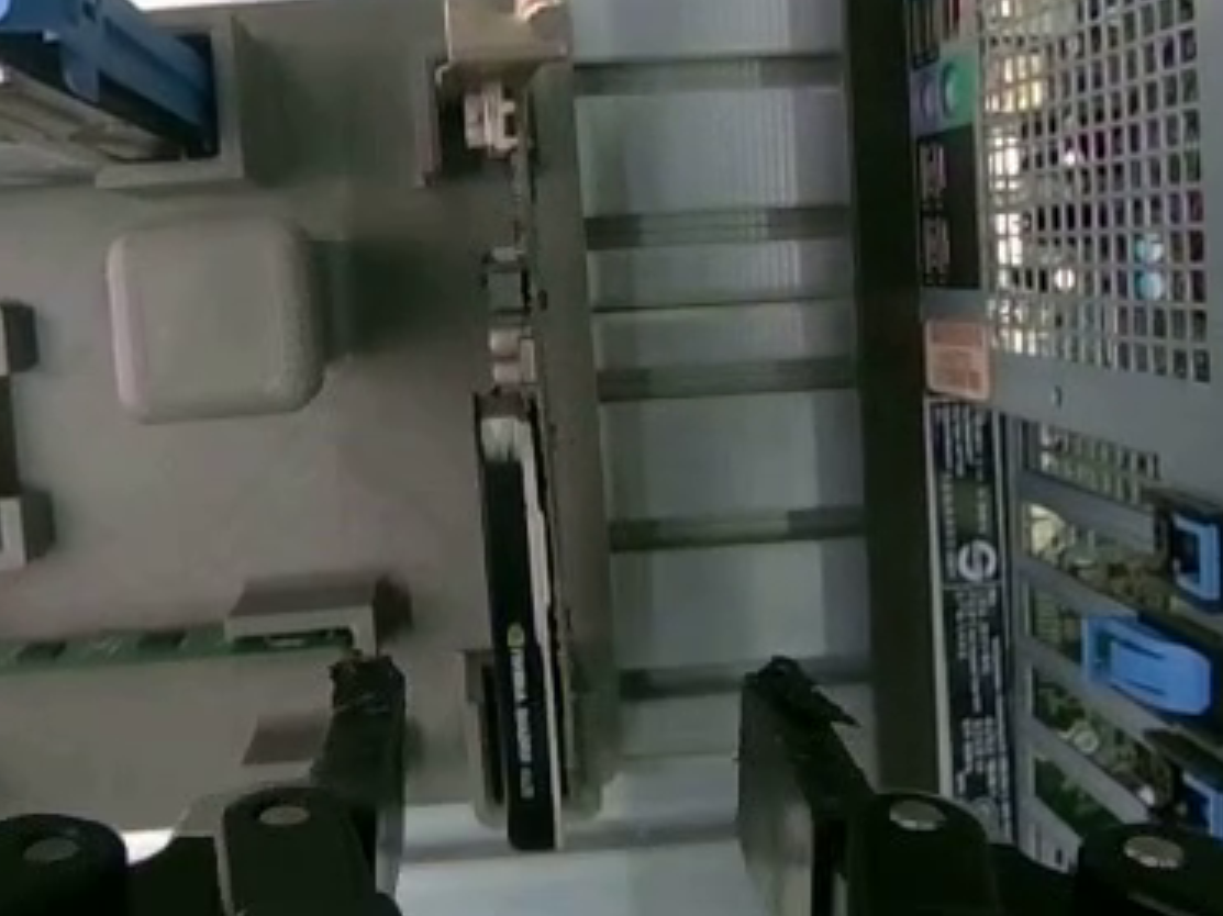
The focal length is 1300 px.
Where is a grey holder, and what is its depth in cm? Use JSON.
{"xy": [219, 331], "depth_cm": 18.8}
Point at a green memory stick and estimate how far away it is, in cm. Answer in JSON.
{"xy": [64, 657], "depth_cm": 31.3}
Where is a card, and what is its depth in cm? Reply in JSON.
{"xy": [522, 627], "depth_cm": 25.8}
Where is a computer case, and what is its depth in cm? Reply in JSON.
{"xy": [1115, 163], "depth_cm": 22.3}
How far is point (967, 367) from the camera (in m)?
0.297
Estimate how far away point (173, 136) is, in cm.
27.0
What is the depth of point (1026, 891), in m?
0.099
